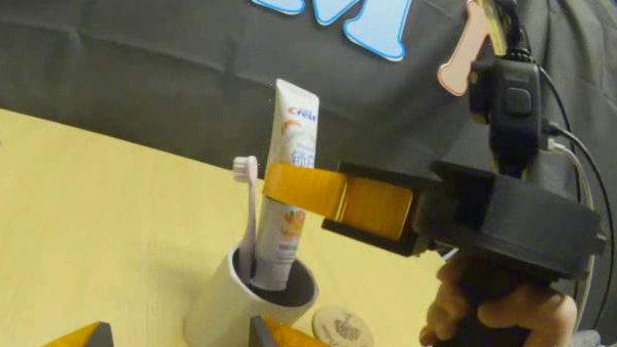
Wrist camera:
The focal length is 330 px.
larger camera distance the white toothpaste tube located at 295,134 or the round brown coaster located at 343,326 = The round brown coaster.
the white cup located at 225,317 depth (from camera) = 9.4 inches.
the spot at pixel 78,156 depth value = 17.6 inches.
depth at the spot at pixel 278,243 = 9.7 inches.
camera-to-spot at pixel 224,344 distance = 9.7 inches.
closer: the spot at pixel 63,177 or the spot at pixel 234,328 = The spot at pixel 234,328.
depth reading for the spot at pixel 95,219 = 13.4 inches.
